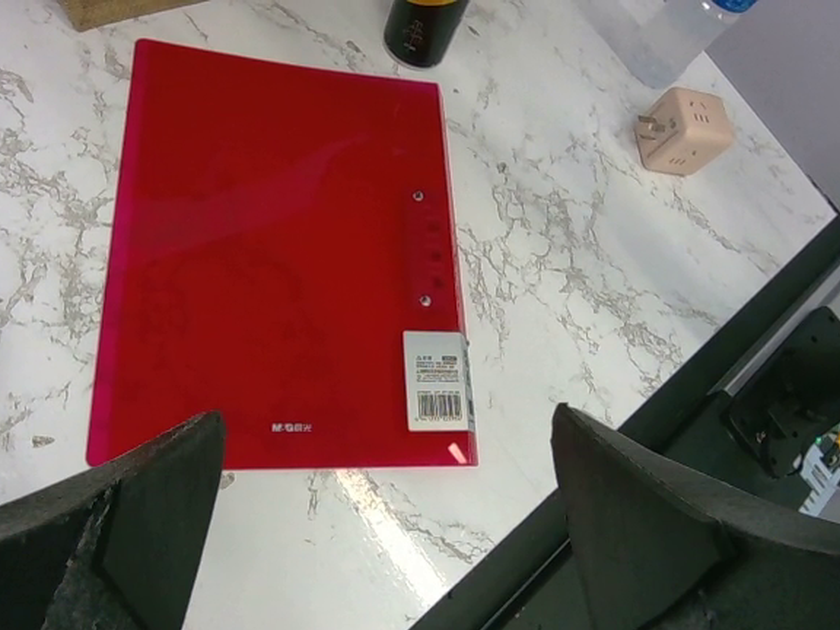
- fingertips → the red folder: 28.2 centimetres
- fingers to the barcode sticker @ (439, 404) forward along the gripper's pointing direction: 14.0 centimetres
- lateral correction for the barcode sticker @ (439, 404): Right
